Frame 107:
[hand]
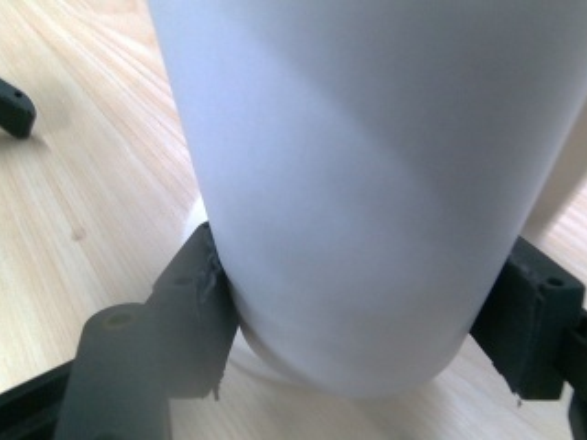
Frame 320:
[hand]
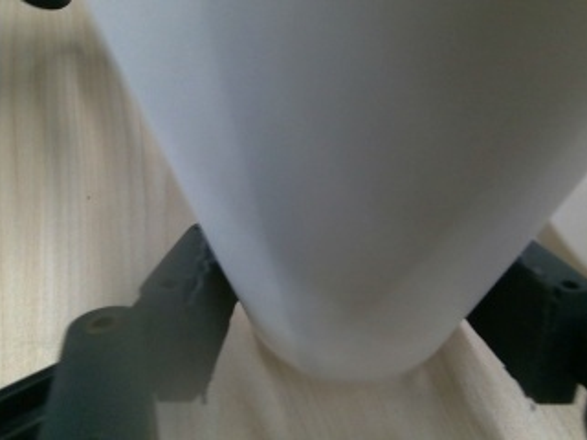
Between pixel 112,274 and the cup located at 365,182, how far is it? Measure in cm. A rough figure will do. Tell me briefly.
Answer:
approx 11 cm
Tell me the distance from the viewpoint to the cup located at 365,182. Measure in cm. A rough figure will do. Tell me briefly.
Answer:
It's about 5 cm away.
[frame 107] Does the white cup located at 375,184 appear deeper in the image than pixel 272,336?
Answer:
No.
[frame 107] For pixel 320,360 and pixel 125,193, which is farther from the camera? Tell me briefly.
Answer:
I'd go with pixel 125,193.
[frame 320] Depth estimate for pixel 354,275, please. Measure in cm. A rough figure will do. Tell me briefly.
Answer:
6 cm, roughly.
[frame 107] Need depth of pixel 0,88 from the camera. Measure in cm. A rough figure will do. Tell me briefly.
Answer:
The camera is 19 cm from pixel 0,88.
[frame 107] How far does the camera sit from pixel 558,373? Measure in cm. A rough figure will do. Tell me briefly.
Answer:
I'd estimate 7 cm.
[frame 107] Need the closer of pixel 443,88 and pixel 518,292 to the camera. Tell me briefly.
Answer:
The nearer one is pixel 443,88.
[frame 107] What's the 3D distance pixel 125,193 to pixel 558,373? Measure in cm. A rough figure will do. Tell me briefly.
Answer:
They're about 17 cm apart.
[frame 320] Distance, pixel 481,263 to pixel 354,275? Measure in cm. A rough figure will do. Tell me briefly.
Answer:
Just about 2 cm.
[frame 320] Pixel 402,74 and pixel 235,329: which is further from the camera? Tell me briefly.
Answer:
The more distant is pixel 235,329.
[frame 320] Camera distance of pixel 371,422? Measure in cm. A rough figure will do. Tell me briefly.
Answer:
9 cm.
